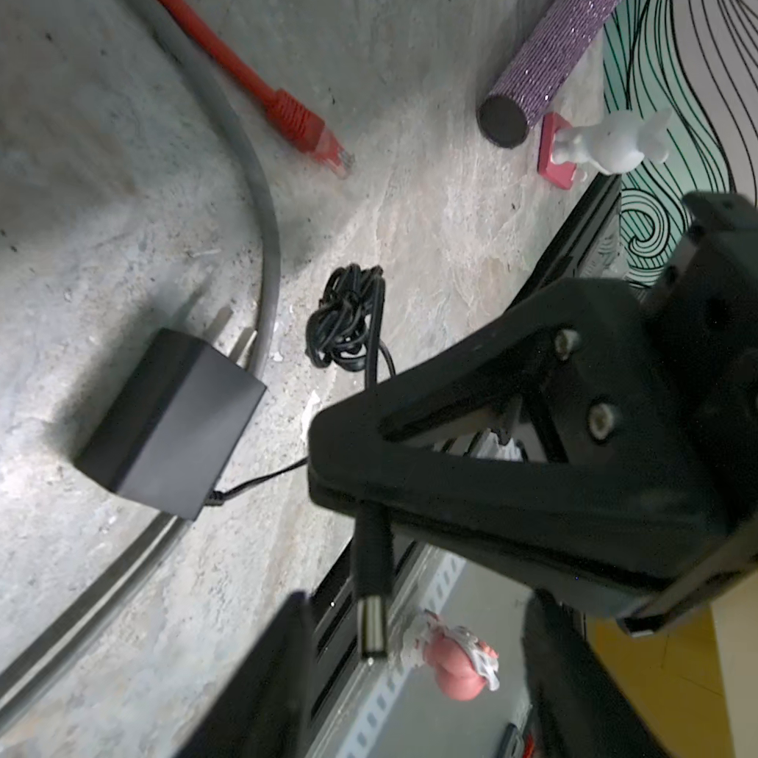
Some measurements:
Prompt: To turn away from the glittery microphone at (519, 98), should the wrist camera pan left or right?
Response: Left

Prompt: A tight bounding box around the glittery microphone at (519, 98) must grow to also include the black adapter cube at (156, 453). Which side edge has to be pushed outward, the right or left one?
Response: Left

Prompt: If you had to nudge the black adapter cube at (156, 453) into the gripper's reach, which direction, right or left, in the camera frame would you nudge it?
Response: Right

